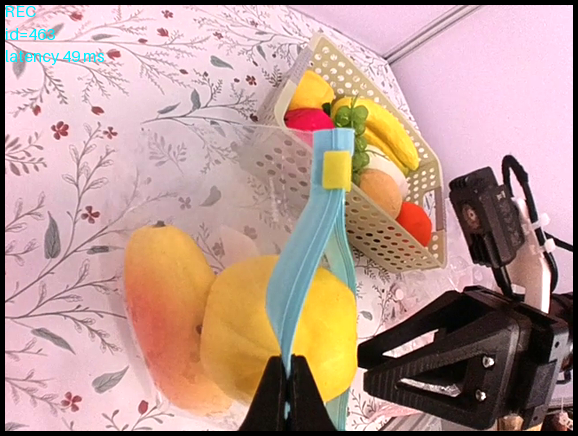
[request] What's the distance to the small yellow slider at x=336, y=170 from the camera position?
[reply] About 0.099 metres
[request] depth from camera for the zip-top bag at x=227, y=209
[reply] About 0.279 metres
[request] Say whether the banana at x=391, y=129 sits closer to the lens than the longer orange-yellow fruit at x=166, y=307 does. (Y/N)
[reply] N
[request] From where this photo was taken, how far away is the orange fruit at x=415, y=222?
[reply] About 0.361 metres
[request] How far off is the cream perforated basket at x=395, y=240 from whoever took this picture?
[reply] About 0.332 metres
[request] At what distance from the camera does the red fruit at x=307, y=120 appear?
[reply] About 0.272 metres
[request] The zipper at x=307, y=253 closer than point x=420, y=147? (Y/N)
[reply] Y
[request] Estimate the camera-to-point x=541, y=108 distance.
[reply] About 0.489 metres
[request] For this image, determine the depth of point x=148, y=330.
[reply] About 0.147 metres
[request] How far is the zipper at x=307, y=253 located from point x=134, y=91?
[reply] About 0.258 metres
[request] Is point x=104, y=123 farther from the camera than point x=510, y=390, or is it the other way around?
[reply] Point x=104, y=123
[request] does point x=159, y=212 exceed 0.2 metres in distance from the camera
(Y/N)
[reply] Y
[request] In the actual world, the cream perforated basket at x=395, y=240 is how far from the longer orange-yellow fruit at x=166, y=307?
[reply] About 0.268 metres
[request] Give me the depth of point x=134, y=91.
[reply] About 0.250 metres
